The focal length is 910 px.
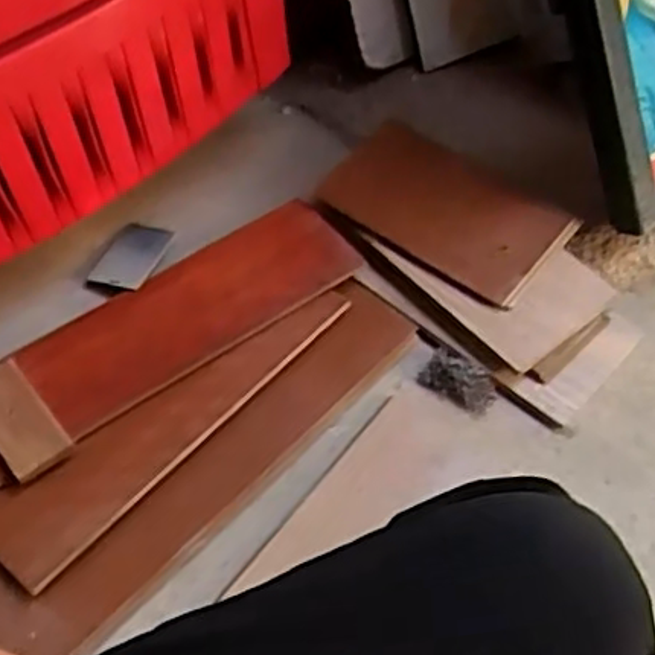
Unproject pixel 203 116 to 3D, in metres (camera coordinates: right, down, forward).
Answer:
(-0.146, -0.249, 1.084)

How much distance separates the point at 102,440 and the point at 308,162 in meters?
0.479

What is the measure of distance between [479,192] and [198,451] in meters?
0.465

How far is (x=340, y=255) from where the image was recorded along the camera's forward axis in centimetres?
108.4

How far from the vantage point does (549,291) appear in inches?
41.11

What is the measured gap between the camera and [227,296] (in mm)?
1060

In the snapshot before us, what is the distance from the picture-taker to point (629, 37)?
96.0 cm

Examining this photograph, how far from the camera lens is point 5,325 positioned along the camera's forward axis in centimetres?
108.6

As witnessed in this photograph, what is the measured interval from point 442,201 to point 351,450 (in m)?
0.340

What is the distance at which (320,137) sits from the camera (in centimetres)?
125.8

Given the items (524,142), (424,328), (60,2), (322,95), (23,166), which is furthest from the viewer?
(322,95)

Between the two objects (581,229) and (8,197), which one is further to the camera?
(581,229)

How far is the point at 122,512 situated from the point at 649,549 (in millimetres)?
527

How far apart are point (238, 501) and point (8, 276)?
0.399 meters

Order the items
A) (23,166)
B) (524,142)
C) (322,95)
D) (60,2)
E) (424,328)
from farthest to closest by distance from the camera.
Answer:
(322,95) → (524,142) → (424,328) → (23,166) → (60,2)

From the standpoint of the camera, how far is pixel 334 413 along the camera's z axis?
3.298ft

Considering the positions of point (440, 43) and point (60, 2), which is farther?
point (440, 43)

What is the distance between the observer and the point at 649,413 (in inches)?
38.75

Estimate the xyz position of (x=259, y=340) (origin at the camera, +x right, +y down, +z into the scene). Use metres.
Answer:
(-0.076, 0.014, 1.035)

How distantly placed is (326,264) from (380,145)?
0.669 ft

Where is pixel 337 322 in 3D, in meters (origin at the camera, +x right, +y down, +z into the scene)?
(0.012, -0.006, 1.046)

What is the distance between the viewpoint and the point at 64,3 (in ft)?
2.817

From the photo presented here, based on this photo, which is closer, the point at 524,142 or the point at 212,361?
the point at 212,361
